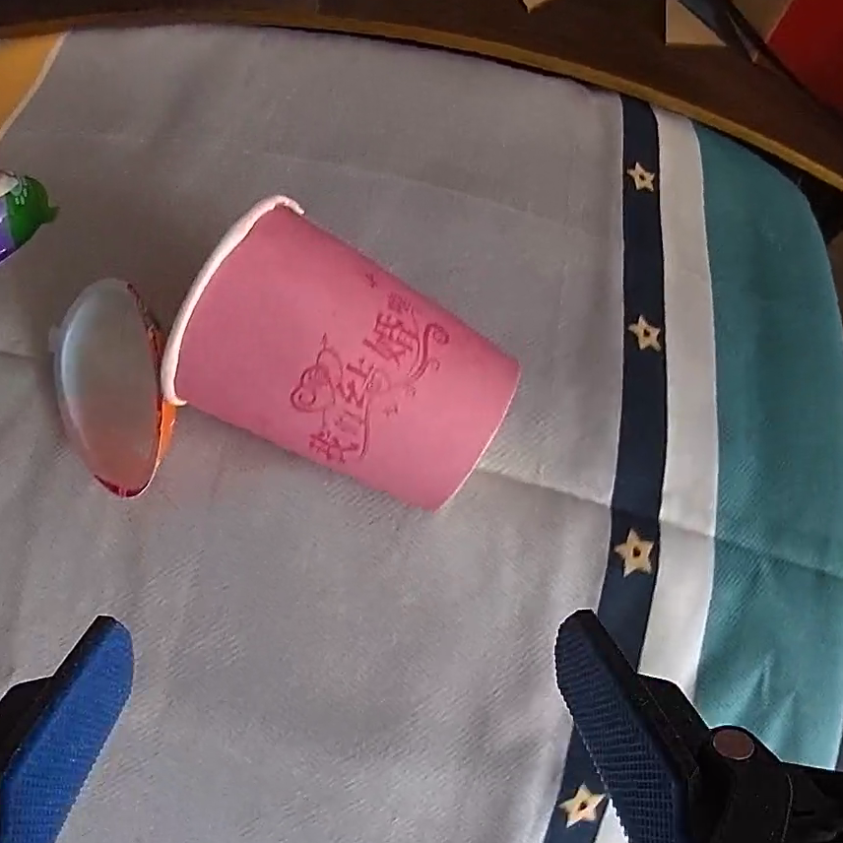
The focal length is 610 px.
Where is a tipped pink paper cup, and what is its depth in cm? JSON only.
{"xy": [345, 365], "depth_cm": 14.9}
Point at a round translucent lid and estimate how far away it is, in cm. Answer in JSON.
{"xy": [108, 390], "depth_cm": 18.6}
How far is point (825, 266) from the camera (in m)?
0.239
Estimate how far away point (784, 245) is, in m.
0.239
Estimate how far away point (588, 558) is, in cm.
19.4
